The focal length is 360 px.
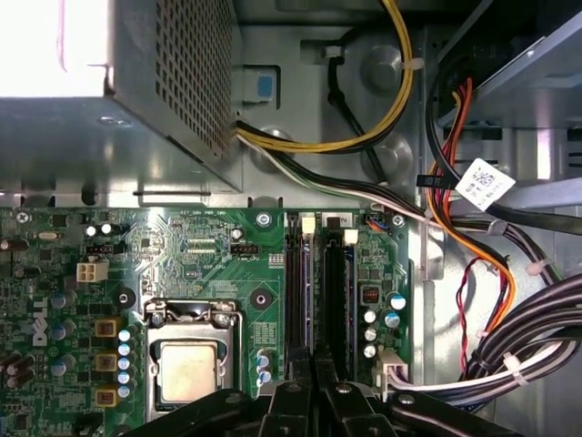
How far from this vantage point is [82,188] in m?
0.189

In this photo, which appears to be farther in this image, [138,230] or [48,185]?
[138,230]

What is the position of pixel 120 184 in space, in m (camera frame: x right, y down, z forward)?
(-0.080, -0.018, 0.171)

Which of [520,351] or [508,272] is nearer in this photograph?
[520,351]

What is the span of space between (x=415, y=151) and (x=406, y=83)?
53 millimetres

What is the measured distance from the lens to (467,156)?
201 millimetres

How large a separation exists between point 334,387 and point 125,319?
131 mm

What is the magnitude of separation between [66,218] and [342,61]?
0.178 meters

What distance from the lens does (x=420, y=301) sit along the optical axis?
20.0 centimetres

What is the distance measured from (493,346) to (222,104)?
5.70 inches

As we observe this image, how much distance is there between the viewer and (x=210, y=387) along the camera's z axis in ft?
0.619

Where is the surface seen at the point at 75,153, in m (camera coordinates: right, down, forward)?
(-0.059, -0.019, 0.100)

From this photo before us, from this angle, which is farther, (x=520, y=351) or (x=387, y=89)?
(x=387, y=89)

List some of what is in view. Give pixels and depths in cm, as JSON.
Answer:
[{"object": "ram", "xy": [311, 300], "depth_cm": 18.7}, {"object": "CPU socket", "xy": [187, 369], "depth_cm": 18.8}]

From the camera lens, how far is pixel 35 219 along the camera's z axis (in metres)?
0.197

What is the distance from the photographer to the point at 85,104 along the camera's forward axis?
2.32 inches

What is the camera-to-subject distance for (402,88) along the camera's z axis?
0.159m

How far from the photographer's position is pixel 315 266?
0.187m
